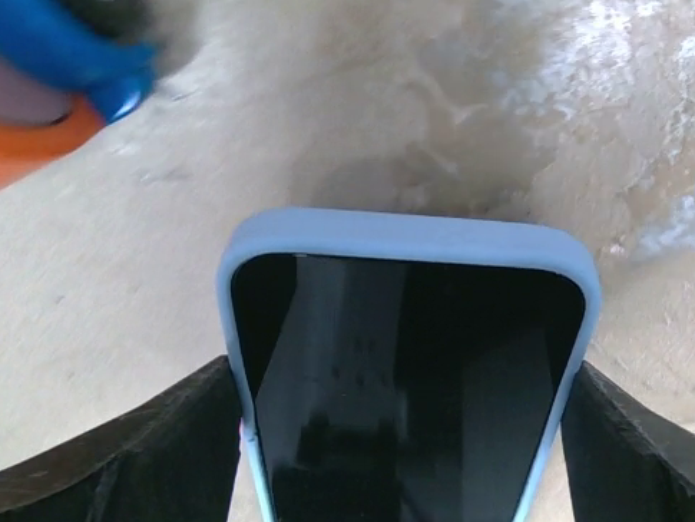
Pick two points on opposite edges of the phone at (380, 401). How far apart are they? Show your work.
True size ≈ 7.1 cm
Opposite edges: (239, 392), (561, 413)
Size in pixels = √((561 - 239)² + (413 - 392)²) = 323 px
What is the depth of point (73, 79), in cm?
9.8
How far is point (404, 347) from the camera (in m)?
0.125
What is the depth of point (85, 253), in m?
0.146
